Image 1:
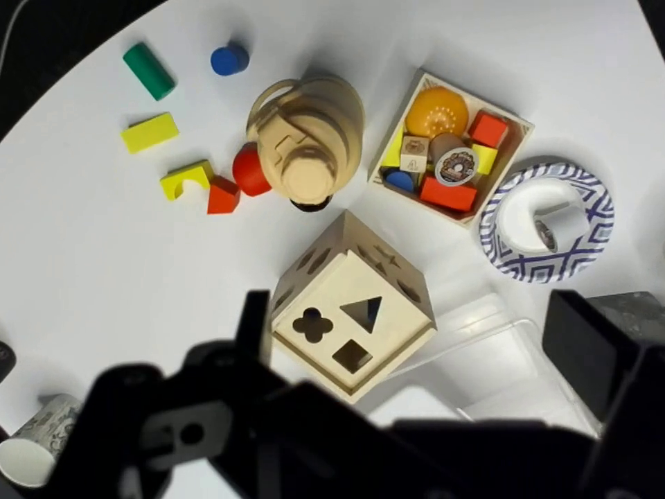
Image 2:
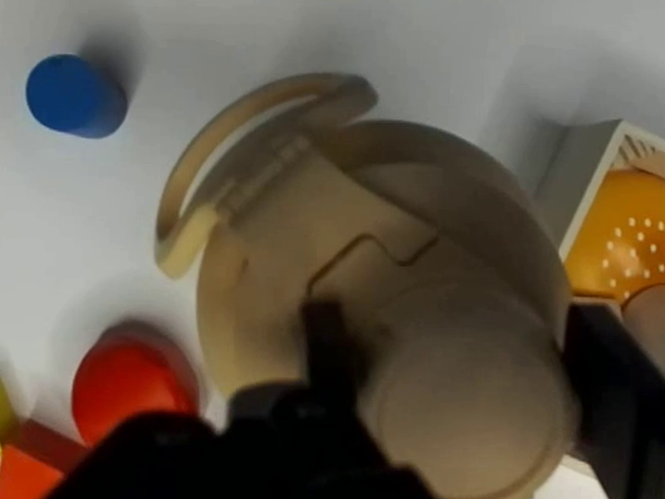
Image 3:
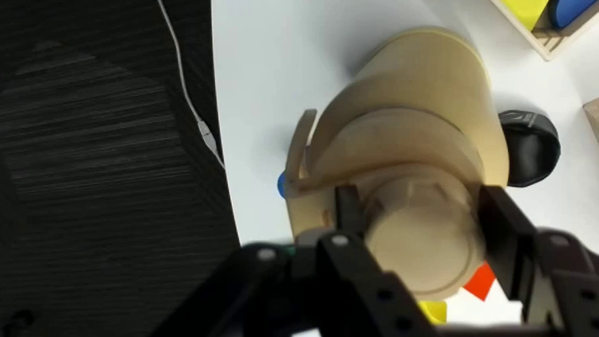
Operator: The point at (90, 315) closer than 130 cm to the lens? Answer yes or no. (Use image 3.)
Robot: no
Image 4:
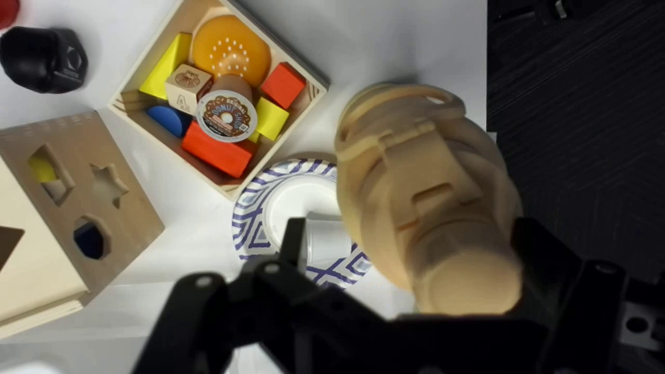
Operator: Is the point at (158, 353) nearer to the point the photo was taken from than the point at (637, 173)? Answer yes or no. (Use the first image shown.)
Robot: no
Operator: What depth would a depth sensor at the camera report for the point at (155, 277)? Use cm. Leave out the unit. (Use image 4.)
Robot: 44.1
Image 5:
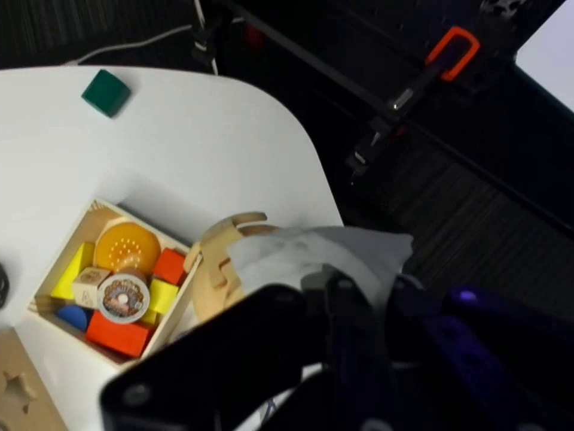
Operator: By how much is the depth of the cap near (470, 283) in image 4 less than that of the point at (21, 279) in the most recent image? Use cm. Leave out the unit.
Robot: 35.6
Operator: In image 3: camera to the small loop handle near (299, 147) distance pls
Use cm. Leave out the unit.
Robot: 20.2
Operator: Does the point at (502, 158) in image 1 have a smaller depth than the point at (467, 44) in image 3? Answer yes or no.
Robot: no
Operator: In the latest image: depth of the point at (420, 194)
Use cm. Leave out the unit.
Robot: 137.0
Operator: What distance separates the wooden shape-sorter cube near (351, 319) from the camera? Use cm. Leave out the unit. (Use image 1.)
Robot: 56.5
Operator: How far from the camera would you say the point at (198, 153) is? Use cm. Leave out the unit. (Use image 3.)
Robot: 152.6
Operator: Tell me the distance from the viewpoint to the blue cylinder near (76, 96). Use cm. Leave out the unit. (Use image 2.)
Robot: 36.1
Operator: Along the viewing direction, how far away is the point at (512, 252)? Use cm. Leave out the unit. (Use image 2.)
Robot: 17.4
